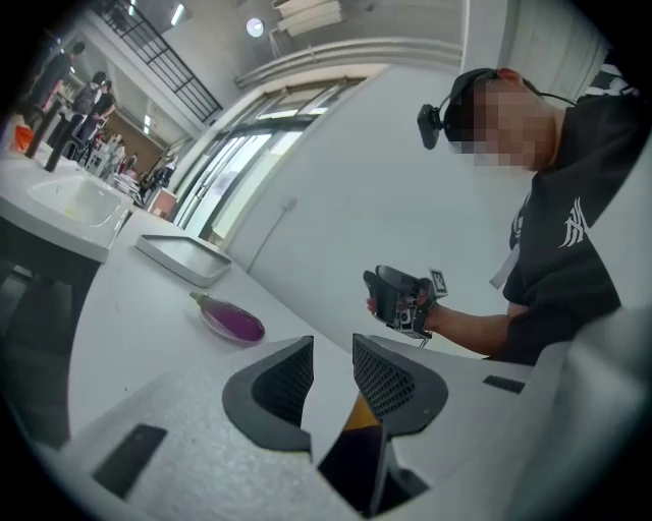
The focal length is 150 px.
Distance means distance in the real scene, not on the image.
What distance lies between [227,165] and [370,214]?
2.456 metres

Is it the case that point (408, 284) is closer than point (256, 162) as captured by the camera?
Yes

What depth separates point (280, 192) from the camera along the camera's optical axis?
101.9cm

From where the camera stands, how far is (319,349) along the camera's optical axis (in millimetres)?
420

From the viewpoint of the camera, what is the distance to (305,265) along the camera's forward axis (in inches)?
32.47

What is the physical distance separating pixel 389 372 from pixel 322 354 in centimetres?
40.2

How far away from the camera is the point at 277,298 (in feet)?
2.661

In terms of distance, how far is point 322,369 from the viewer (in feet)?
1.069

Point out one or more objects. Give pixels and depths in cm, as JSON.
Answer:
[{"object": "eggplant", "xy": [232, 323], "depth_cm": 25.0}]

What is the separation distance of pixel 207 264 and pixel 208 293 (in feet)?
0.718

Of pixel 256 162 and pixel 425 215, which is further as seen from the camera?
pixel 256 162

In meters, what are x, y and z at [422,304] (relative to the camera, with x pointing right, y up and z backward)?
(0.183, -0.087, -0.271)

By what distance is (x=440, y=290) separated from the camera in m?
0.286

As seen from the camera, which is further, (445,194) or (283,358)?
(445,194)

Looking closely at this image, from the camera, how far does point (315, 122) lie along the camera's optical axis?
1162 mm

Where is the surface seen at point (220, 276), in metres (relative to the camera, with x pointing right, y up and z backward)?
(-0.392, -0.055, -0.488)

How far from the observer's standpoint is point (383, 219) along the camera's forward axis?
0.779 meters

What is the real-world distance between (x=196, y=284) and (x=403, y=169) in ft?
3.777
